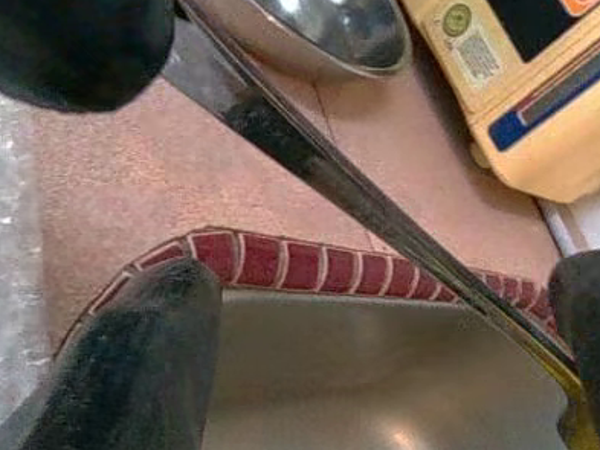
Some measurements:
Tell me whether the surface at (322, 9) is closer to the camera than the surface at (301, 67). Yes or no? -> no
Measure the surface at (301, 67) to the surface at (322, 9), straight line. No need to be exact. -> 9 cm
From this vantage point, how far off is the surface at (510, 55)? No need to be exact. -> 33 cm
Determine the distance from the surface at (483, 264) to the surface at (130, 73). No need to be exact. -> 29 cm
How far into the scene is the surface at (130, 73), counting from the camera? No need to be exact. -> 5 cm
